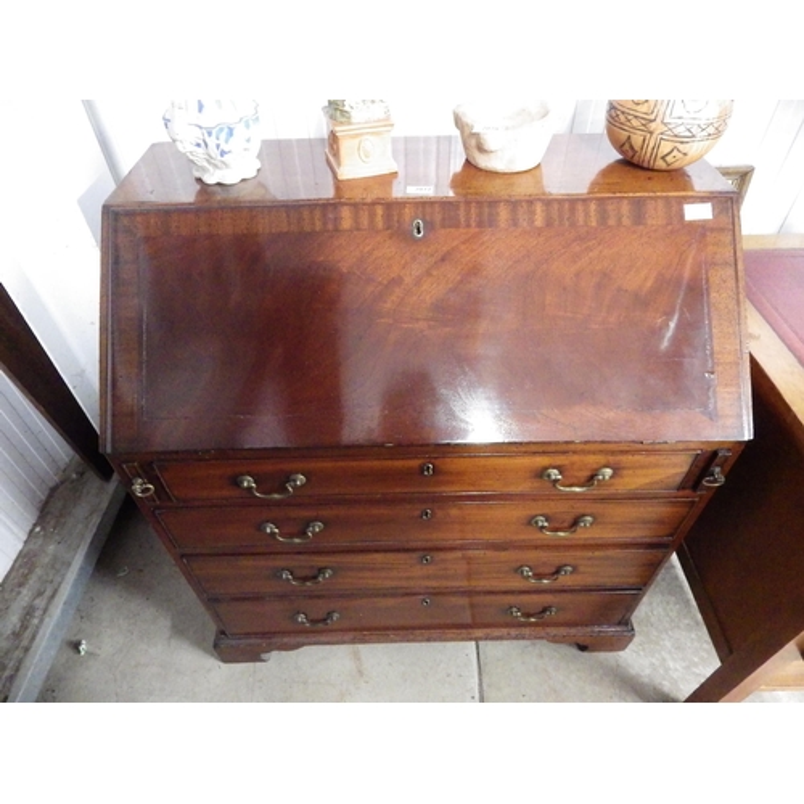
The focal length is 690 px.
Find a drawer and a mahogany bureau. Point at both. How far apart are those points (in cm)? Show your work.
Drawer: pixel (420, 475), depth ≈ 106.2 cm
Mahogany bureau: pixel (420, 386), depth ≈ 101.1 cm
Offset across the image ≈ 13.6 cm
Depth offset = 106.2 - 101.1 = 5.1 cm
Straight-line distance = √(offset across the image² + depth offset²) = √(13.6² + 5.1²) = 14.5 cm
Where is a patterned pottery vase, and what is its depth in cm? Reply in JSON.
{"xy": [666, 131], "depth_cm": 99.6}
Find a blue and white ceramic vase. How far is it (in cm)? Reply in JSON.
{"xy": [216, 137], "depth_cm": 100.2}
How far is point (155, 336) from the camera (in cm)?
101.8
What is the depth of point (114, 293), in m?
1.019
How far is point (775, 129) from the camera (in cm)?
139.2
